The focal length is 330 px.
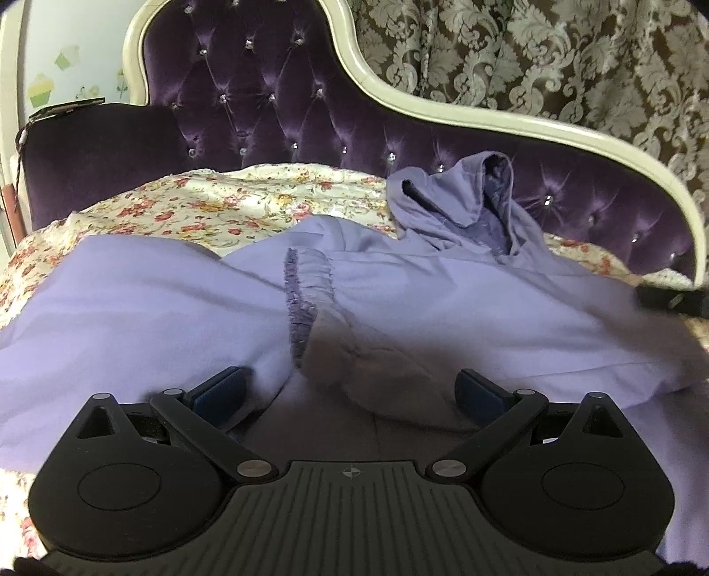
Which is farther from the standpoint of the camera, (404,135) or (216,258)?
(404,135)

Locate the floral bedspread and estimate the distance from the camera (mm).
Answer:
[213,208], 350 mm

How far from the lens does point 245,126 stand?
0.575 metres

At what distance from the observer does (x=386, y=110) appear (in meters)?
0.540

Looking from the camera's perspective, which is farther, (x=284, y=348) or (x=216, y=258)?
(x=216, y=258)

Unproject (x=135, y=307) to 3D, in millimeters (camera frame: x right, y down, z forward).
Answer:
(-108, 7, 140)

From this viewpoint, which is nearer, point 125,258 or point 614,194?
point 125,258

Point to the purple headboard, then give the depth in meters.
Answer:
(275, 106), 0.557 meters

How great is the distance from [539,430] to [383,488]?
0.058 meters

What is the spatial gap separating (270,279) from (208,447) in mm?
122

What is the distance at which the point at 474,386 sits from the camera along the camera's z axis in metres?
0.114

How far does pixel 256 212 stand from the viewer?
370 mm

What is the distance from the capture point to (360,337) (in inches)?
6.01

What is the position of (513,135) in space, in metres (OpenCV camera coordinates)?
(0.274, -0.268, 0.465)

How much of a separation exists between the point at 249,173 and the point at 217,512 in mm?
598

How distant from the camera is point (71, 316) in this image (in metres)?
0.133

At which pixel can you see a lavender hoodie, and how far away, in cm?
(443, 301), 20.1 cm

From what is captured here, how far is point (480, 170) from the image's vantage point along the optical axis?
383 mm

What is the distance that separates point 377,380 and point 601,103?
632 mm

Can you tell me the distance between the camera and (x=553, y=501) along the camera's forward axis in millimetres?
43
